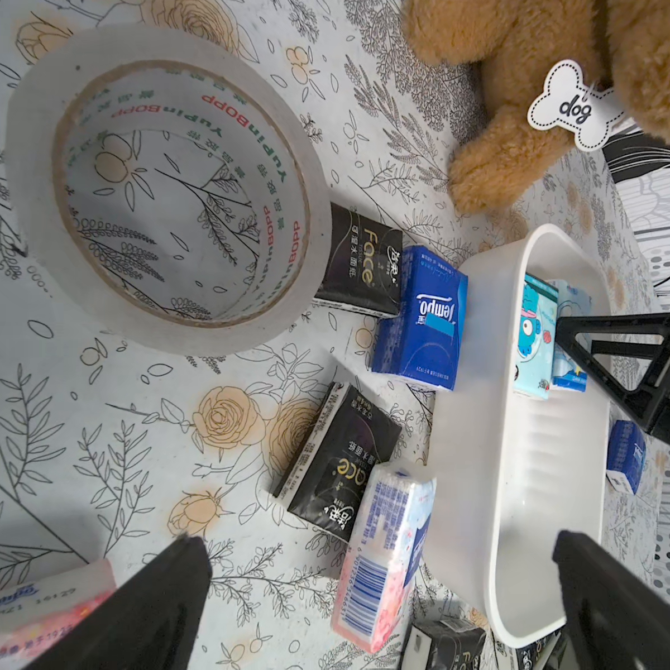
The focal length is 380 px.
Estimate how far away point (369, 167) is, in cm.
23.3
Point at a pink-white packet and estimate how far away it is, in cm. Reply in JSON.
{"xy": [384, 552], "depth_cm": 17.8}
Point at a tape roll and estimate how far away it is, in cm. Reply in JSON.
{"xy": [164, 171], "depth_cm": 15.8}
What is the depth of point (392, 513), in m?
0.180
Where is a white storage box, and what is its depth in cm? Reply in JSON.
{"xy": [518, 452], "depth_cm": 34.3}
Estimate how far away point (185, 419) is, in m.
0.162
